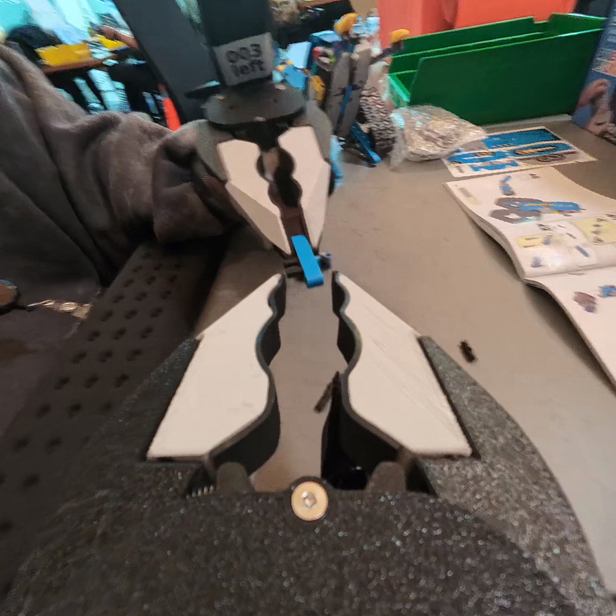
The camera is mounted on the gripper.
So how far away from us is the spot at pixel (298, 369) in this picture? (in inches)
8.9 in
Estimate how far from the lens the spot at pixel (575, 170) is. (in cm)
36.0 cm
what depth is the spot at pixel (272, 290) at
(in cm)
11.7 cm
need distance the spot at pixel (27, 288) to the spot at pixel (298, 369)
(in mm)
262 mm
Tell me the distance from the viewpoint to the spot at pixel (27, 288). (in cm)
28.1 cm
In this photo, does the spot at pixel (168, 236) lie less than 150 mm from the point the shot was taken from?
no
